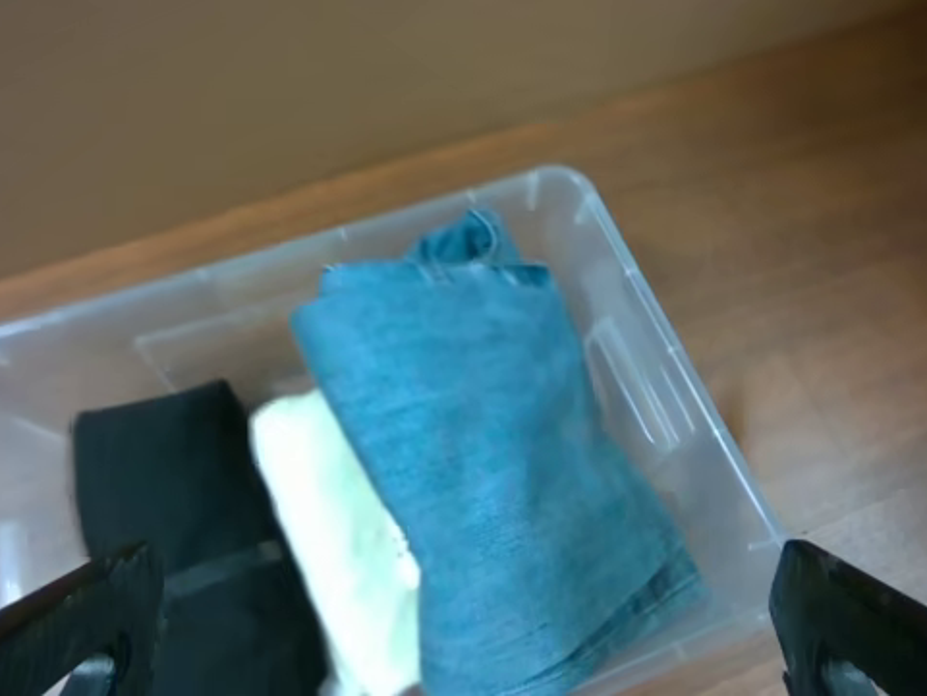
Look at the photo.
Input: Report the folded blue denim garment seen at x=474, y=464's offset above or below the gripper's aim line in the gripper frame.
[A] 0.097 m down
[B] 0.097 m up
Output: A
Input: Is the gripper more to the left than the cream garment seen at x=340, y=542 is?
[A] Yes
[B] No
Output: B
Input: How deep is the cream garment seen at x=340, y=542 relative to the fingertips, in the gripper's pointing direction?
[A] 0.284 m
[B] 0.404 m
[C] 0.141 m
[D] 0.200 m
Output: D
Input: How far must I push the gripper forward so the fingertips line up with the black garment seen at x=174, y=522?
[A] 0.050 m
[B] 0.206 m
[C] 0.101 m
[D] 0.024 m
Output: B
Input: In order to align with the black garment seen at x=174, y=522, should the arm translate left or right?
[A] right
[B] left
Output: B
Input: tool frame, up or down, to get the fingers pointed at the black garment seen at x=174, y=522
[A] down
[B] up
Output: A
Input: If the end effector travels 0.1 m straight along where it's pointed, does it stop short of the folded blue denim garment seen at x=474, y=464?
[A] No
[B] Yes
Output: B
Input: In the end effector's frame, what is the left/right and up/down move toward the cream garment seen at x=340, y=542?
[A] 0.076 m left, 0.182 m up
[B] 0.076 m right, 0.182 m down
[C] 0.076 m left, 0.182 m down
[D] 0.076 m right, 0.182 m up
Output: C
